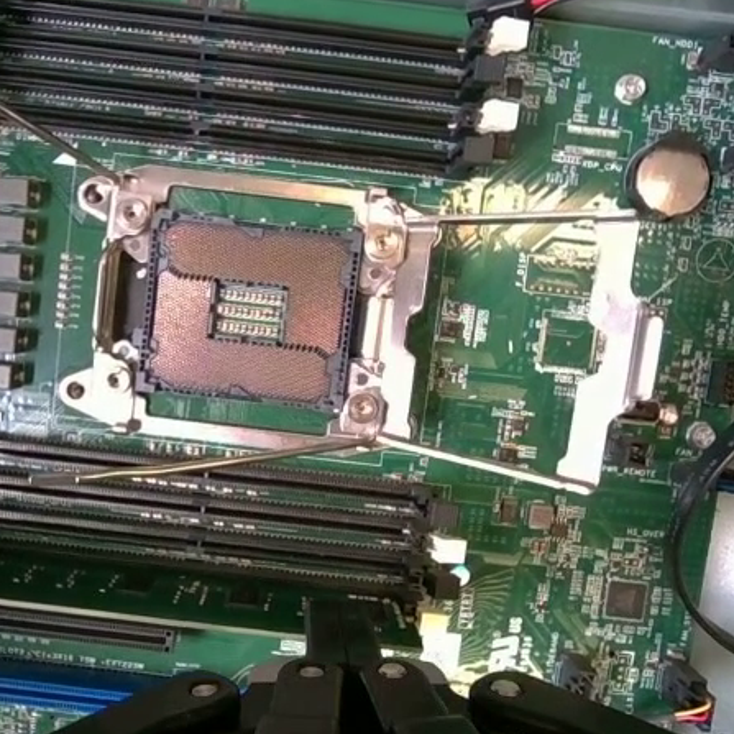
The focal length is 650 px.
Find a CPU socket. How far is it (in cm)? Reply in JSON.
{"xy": [222, 307], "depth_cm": 18.4}
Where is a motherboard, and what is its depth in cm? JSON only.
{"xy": [7, 327], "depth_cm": 18.0}
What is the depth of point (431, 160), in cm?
18.0
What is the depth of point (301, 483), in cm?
18.8
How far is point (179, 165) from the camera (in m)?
0.183
